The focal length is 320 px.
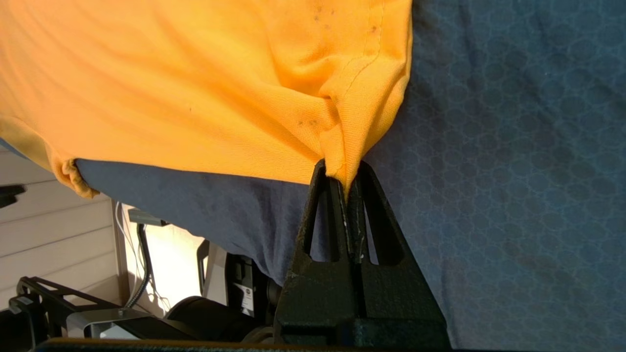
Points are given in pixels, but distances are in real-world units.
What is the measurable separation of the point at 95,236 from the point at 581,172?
1.612 metres

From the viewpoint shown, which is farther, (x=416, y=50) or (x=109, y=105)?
(x=109, y=105)

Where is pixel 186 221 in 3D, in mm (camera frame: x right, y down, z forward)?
(-117, 40, 285)

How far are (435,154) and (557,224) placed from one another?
0.054 meters

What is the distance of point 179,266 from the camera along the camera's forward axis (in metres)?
1.187

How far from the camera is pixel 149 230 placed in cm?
126.3

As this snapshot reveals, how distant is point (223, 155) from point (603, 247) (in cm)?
18.8

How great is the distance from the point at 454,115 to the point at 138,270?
1.563 meters

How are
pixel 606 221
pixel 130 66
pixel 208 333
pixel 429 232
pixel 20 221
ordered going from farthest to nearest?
1. pixel 20 221
2. pixel 208 333
3. pixel 130 66
4. pixel 429 232
5. pixel 606 221

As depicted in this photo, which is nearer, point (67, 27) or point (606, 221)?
point (606, 221)

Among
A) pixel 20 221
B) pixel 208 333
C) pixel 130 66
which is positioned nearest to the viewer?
pixel 130 66

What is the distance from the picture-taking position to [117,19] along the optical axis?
0.219 metres

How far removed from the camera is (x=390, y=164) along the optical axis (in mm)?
154

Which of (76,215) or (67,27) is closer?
(67,27)

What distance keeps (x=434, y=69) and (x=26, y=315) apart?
747mm

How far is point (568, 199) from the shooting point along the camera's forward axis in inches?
4.76

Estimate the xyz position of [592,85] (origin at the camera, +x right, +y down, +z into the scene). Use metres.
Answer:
(0.096, -0.031, 0.108)

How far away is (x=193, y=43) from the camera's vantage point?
7.05 inches

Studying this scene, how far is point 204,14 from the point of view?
180 mm

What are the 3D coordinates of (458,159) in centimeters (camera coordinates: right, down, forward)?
(6.2, -0.8, 13.7)

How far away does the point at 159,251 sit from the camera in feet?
4.106

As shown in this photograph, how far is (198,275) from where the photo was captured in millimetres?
821

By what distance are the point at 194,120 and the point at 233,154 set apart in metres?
0.036
